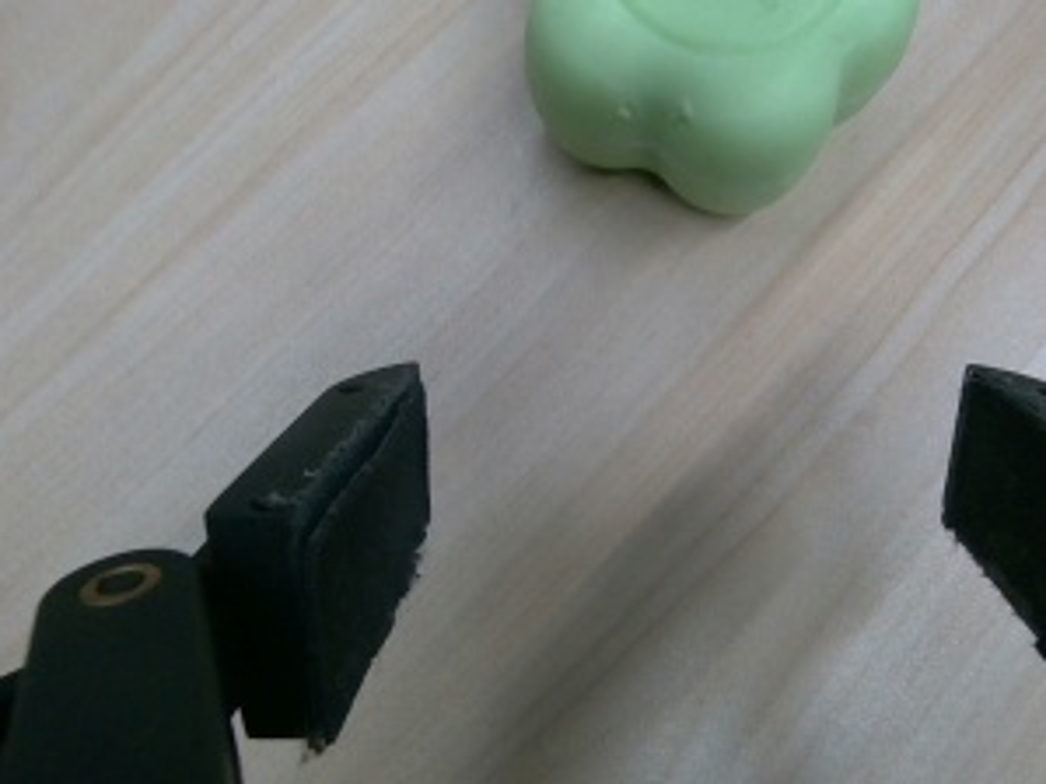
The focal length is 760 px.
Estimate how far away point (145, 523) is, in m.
0.13
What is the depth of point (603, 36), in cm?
11.3
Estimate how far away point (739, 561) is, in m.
0.13
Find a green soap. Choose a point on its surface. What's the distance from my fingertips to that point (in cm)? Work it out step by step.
Where the fingertips would meet: at (687, 414), depth ≈ 11.4 cm
Green soap: at (711, 47), depth ≈ 11.2 cm
Forward = object depth - fingertip depth = 11.2 - 11.4 = -0.2 cm
Right of the fingertips ≈ 0.4 cm
Down from the fingertips ≈ -5.4 cm
Total distance = √(forward² + right² + down²) = √((-0.2)² + 0.4² + (-5.4)²) = 5.4 cm
